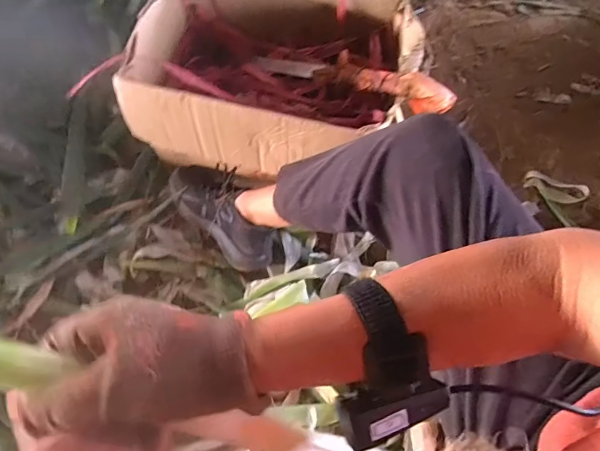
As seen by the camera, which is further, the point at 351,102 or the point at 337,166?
the point at 351,102

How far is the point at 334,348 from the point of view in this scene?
224 millimetres

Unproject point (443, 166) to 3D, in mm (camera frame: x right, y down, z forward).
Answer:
(140, -57, 403)

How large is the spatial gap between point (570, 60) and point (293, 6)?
691 millimetres

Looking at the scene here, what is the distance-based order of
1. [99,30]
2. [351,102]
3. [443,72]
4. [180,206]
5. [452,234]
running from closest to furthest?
[452,234] < [351,102] < [180,206] < [99,30] < [443,72]

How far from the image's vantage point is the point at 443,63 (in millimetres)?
976

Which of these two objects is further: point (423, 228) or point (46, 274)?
point (46, 274)

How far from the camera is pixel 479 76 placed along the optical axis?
0.98 m

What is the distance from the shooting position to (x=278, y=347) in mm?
218

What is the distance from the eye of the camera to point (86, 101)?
864 mm

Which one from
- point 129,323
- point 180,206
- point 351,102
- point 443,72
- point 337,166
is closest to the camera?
point 129,323

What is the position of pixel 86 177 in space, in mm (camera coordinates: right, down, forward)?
(-422, -94, 813)

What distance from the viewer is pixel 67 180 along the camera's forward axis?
798 mm

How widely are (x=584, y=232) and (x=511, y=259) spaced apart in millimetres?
48

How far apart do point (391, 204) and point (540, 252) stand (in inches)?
8.30

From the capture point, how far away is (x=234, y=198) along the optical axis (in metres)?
0.72

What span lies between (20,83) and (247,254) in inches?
23.61

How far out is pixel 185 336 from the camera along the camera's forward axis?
0.696ft

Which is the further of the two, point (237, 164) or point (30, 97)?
point (30, 97)

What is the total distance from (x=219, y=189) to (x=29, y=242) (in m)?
0.38

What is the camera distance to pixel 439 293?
0.768ft

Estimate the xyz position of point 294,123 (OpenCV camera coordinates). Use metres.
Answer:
(-0.008, -0.142, 0.573)

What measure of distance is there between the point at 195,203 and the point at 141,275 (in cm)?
17.4
